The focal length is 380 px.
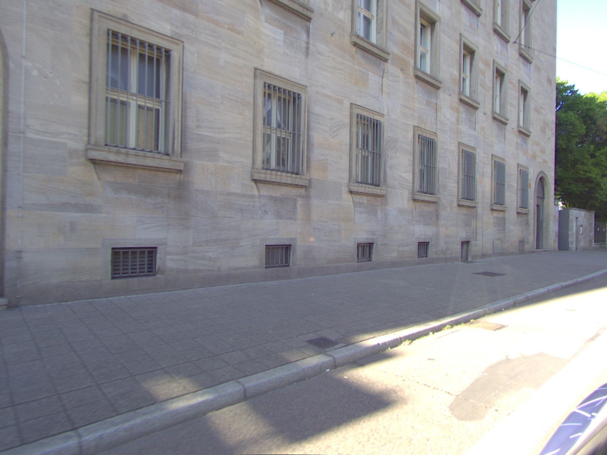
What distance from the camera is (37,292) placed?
18.2 feet

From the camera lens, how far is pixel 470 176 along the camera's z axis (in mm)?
16139

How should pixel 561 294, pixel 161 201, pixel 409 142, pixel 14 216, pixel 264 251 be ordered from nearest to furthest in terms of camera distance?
1. pixel 14 216
2. pixel 161 201
3. pixel 264 251
4. pixel 561 294
5. pixel 409 142

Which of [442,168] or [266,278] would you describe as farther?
[442,168]

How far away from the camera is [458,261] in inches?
591

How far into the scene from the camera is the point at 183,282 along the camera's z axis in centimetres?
719

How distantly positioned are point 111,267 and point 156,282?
0.84 meters

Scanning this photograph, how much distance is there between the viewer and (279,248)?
9.13 metres

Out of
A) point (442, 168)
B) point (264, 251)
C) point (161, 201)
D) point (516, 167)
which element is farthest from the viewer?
point (516, 167)

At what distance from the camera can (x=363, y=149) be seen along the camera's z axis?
11513 millimetres

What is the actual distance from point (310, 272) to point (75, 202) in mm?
5516

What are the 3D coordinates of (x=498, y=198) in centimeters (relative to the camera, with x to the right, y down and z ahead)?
(892, -131, 1781)

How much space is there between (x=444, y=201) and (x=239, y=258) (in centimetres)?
931

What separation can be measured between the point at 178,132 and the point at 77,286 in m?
3.17

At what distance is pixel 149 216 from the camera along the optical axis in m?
6.74

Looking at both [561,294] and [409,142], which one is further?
[409,142]

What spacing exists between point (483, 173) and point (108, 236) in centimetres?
1542

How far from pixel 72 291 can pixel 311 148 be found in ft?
20.3

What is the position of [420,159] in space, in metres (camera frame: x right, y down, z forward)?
(4.11, -2.32, 13.46)

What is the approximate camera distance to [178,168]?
23.1 ft

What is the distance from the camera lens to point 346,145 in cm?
1051

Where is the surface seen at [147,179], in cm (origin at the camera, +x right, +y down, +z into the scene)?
(-286, -85, 672)

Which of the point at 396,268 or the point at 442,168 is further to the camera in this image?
the point at 442,168
